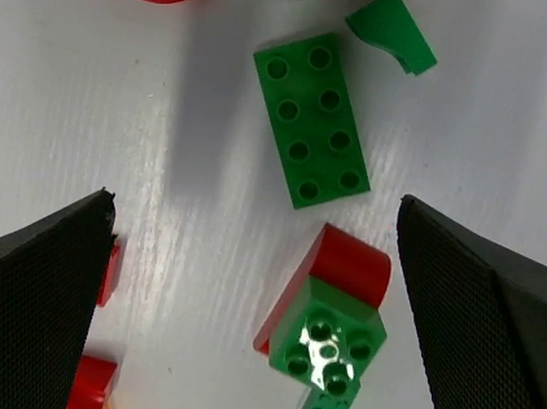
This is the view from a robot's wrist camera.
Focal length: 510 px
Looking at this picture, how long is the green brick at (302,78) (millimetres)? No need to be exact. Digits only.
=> 62
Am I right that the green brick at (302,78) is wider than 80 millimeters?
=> no
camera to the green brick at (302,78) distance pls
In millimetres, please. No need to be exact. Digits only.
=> 191
